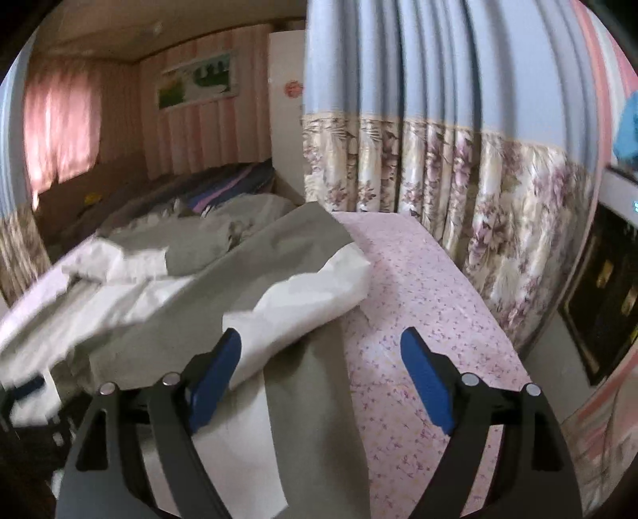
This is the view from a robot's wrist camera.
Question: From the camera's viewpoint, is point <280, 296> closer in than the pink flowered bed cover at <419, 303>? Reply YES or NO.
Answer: YES

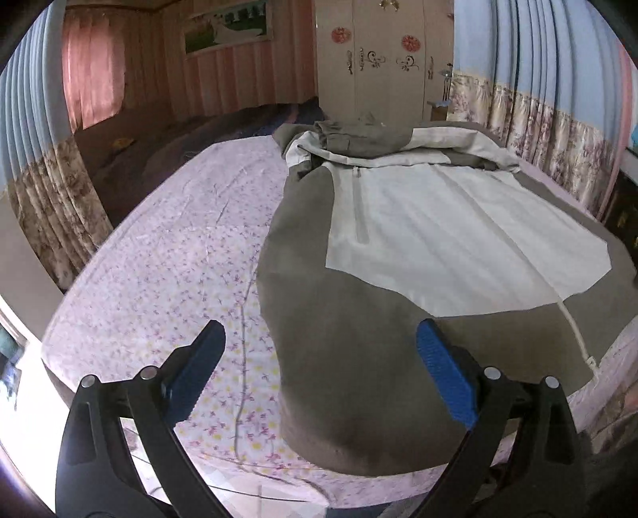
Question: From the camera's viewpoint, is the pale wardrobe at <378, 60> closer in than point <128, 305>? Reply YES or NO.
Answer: NO

